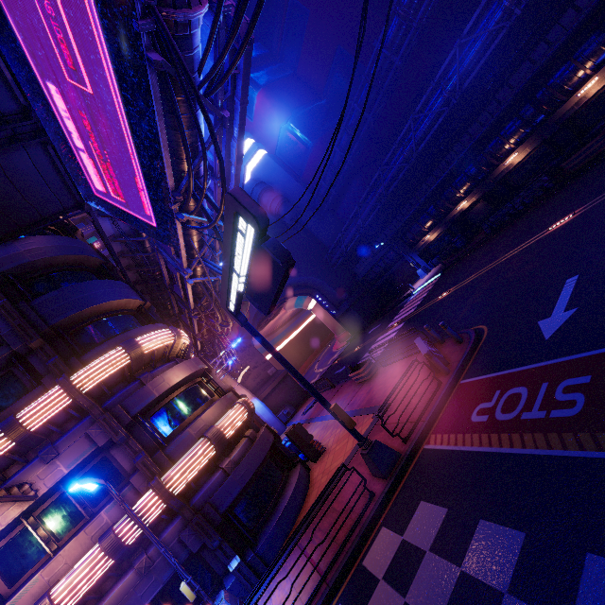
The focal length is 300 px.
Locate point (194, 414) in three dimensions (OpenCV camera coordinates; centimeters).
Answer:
(-447, 463, 1249)

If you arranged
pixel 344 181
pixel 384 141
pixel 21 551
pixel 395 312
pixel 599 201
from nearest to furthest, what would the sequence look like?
1. pixel 21 551
2. pixel 599 201
3. pixel 395 312
4. pixel 344 181
5. pixel 384 141

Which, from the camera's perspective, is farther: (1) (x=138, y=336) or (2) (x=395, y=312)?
(2) (x=395, y=312)

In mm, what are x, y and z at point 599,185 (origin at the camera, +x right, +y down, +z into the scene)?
(13291, -5219, 13523)

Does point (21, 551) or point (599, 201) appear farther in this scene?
point (599, 201)

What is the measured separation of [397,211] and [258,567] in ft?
104

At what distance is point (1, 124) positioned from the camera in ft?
29.7

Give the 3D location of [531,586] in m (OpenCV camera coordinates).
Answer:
(3.19, 3.95, 4.21)

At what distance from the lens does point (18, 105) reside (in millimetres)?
9125

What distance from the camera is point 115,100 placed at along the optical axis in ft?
24.1

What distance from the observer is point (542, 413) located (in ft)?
20.9

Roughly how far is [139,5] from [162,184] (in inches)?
176

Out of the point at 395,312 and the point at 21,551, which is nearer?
the point at 21,551

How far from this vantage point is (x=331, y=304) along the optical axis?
43312 millimetres

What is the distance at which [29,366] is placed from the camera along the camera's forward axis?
443 inches

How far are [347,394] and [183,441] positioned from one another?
38.3ft

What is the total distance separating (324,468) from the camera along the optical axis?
13.2m

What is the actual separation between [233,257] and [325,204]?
35.5m

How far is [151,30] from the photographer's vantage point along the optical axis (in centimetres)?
618

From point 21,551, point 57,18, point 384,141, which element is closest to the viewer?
point 57,18

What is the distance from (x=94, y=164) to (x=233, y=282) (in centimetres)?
672

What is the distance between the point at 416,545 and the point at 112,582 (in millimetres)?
9438

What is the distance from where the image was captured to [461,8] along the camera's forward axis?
34.9 meters
